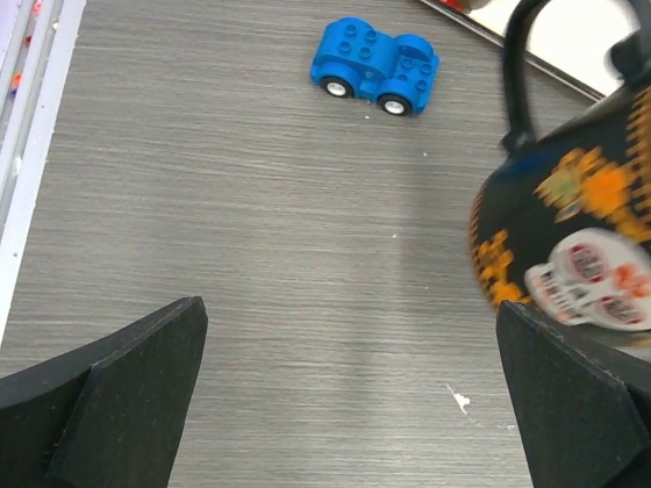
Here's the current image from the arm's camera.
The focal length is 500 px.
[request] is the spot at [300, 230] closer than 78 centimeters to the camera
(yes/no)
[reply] yes
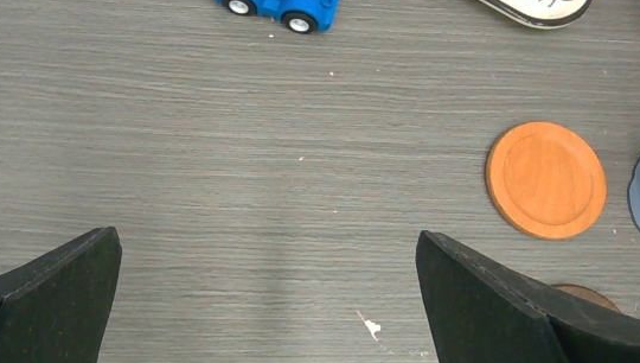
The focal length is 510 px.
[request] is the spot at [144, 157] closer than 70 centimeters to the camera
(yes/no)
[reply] yes
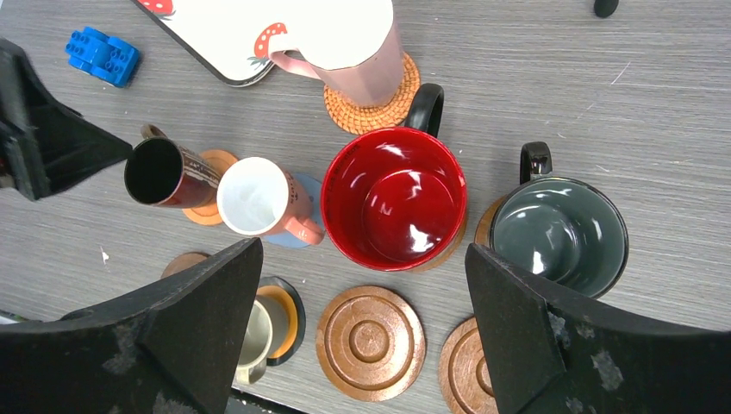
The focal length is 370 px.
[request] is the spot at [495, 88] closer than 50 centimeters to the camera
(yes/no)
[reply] yes
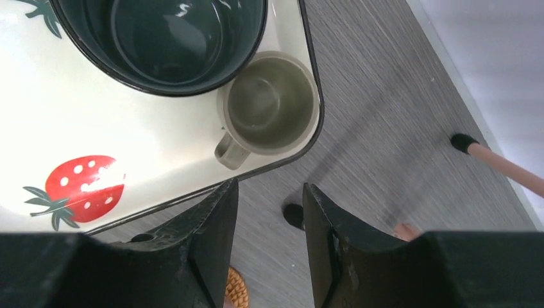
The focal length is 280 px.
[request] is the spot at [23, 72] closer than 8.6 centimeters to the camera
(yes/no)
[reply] no
